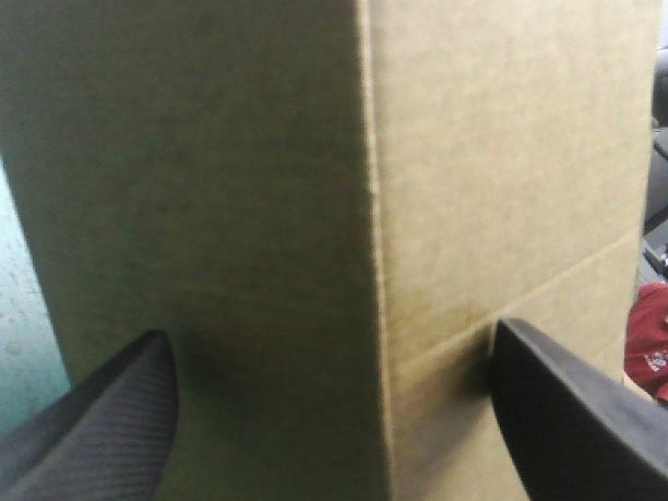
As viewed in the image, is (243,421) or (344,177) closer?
(344,177)

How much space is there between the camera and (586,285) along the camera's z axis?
0.161 m

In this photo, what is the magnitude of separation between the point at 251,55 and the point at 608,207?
0.402 feet

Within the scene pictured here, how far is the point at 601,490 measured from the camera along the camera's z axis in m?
0.079

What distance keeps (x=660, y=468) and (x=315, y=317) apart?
0.180 ft

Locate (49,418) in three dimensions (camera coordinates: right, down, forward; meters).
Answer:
(-0.042, 0.025, 0.082)

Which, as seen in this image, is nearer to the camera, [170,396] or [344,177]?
[344,177]

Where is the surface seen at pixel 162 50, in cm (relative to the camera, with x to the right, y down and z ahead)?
(-3.3, -3.9, 10.2)

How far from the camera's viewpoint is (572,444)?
0.087m

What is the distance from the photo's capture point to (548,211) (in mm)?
134

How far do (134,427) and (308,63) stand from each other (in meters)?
0.070

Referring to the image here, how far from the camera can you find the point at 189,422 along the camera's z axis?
5.32 inches

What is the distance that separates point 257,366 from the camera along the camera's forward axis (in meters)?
0.113

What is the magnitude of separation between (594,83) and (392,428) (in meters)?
0.102

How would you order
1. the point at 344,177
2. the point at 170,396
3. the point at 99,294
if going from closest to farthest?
the point at 344,177 → the point at 170,396 → the point at 99,294

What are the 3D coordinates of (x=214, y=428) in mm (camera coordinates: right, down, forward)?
(-28, 42, 130)

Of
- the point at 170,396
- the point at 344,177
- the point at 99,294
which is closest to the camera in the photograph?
the point at 344,177

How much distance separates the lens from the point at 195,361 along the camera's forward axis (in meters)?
0.126

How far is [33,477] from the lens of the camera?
67mm

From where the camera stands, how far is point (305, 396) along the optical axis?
108 millimetres

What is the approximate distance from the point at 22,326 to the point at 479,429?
336 millimetres

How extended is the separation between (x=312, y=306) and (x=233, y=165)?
0.030 meters

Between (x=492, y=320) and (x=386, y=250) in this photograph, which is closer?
(x=386, y=250)
